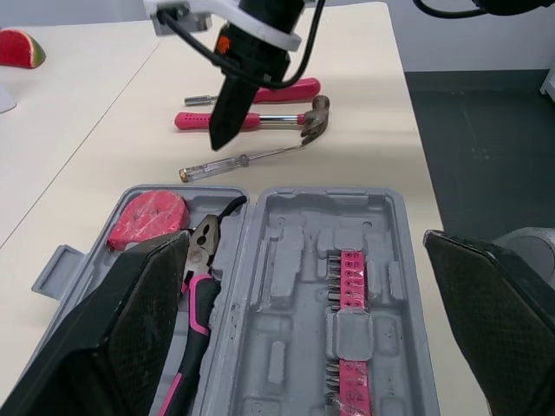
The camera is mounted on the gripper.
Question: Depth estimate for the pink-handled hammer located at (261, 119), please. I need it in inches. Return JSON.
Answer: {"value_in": 15.1}

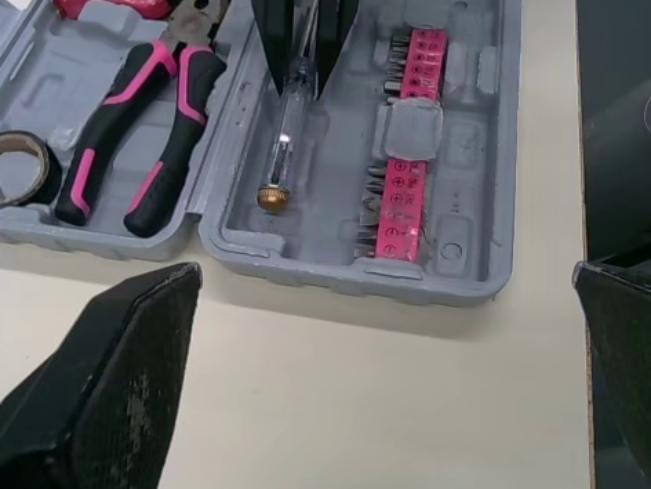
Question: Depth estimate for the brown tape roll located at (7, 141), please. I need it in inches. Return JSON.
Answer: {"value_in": 9.8}

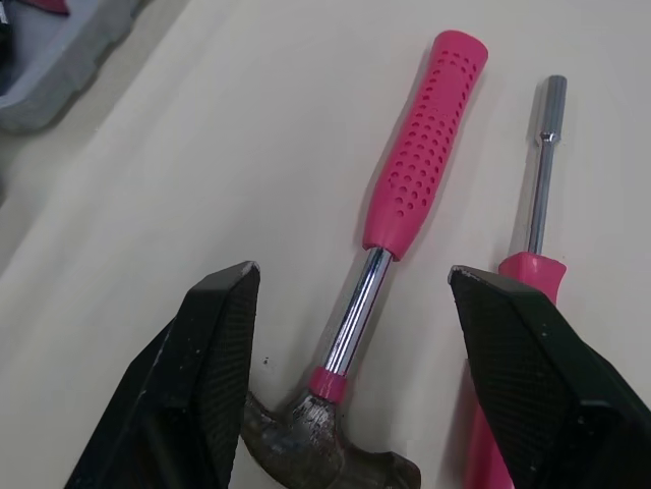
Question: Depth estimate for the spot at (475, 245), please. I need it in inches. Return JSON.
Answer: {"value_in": 5.7}

